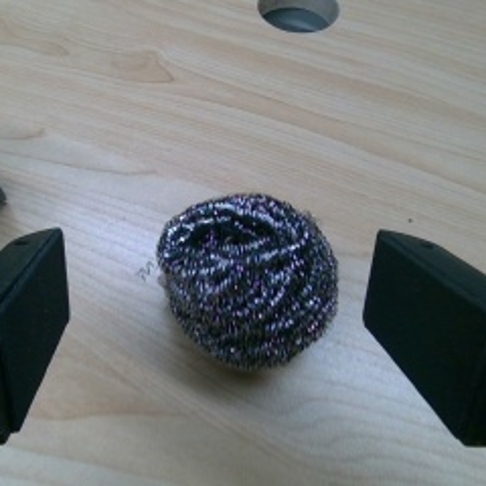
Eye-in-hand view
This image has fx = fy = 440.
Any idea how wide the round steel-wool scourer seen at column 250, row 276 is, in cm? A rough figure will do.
approximately 6 cm
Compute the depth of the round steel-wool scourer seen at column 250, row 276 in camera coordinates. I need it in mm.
approximately 135 mm
